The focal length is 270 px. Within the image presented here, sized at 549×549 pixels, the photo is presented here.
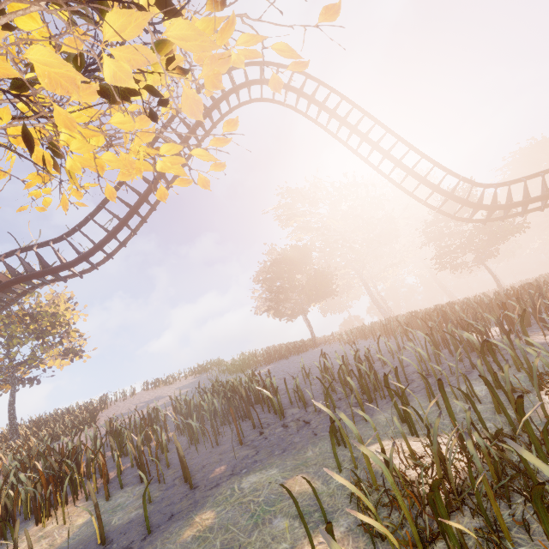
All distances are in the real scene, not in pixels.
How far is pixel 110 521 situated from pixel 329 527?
5211 millimetres

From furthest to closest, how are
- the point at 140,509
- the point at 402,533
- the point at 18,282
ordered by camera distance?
the point at 18,282 > the point at 140,509 > the point at 402,533

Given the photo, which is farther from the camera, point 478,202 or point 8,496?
point 478,202

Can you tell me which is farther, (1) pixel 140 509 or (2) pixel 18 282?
(2) pixel 18 282

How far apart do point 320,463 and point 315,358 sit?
45.1 ft

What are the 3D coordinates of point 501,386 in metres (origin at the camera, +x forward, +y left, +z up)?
(4.32, -3.57, -1.76)

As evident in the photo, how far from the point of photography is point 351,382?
604 centimetres

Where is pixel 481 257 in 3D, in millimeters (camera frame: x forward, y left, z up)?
(29062, -21933, 1771)

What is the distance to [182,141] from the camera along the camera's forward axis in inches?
638

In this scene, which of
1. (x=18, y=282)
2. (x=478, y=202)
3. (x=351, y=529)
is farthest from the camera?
(x=478, y=202)

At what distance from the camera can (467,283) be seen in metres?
75.9

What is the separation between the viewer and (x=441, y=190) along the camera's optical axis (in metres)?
15.8

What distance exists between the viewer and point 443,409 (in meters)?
5.11

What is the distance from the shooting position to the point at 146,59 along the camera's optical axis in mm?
3109

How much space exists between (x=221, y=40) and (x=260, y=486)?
649 centimetres

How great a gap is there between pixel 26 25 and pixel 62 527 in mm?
8707

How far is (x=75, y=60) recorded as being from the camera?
10.1ft

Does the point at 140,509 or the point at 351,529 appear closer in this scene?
the point at 351,529

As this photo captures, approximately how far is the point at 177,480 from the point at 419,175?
58.5ft

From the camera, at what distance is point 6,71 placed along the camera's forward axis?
2.77m

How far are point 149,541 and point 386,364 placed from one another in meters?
7.83

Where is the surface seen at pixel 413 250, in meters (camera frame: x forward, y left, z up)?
(47.78, -24.11, 4.26)

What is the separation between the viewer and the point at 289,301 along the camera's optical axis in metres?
34.7
